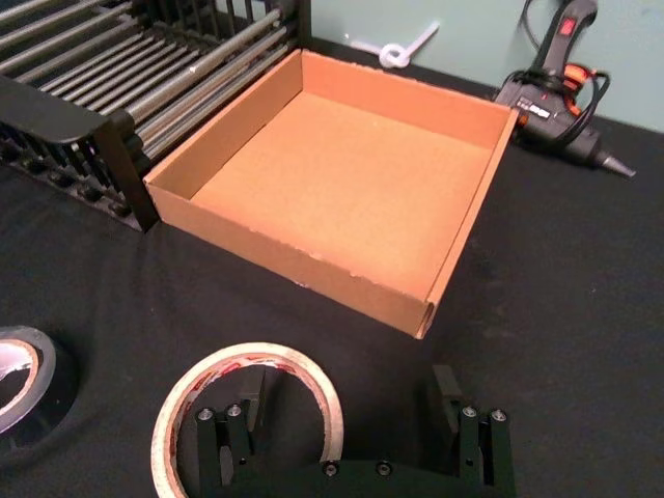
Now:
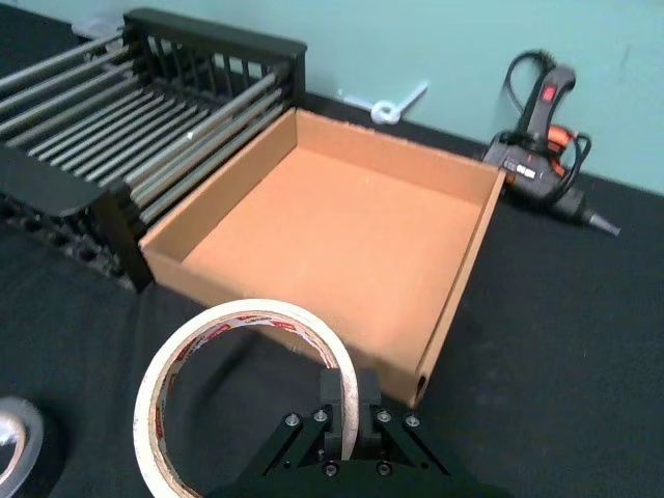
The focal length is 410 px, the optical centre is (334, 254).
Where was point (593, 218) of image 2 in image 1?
[608, 160]
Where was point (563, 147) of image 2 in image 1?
[580, 85]
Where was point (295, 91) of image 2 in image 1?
[300, 30]
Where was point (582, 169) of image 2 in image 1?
[599, 112]
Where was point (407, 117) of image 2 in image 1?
[416, 61]
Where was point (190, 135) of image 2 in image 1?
[193, 69]
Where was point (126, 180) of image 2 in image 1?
[129, 111]
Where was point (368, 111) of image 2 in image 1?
[376, 55]
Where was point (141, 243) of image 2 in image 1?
[146, 179]
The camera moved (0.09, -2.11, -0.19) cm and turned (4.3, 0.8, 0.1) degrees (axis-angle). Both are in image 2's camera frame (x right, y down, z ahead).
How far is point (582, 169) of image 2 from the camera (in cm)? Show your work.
Same point in image 1: (599, 112)
Lens distortion: small
With the camera's turn undone = (599, 112) rotated by (-4.3, -0.8, -0.1) degrees = (585, 146)
Shift in y = 146 - 169 = -23 px
Pixels from centre = 146 - 254 = -108 px
Depth = (focal length · move down - pixels from centre · move ahead) / shift = (410 · (-2.11) - (-108) · (-0.19)) / (-23) = (-865.1 - 20.52) / (-23) = -885.62 / (-23) = 38.5 cm
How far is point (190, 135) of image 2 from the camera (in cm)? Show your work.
Same point in image 1: (193, 69)
Lens distortion: small
With the camera's turn undone = (193, 69) rotated by (-4.3, -0.8, -0.1) degrees = (191, 104)
Shift in y = 104 - 135 = -31 px
Pixels from centre = 104 - 254 = -150 px
Depth = (focal length · move down - pixels from centre · move ahead) / shift = (410 · (-2.11) - (-150) · (-0.19)) / (-31) = (-865.1 - 28.5) / (-31) = -893.6 / (-31) = 28.8 cm
